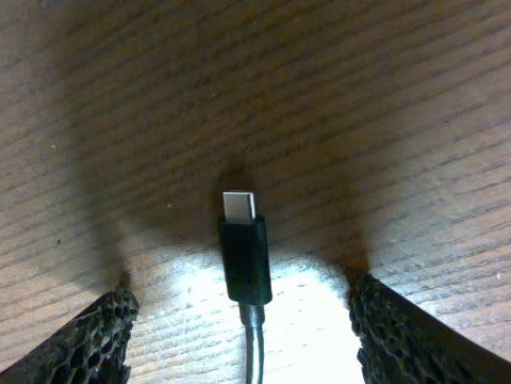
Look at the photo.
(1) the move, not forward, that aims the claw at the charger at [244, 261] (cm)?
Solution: right 0.4; up 2.0
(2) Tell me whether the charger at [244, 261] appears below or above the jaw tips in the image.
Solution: above
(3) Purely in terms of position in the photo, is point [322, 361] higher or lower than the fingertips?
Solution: lower
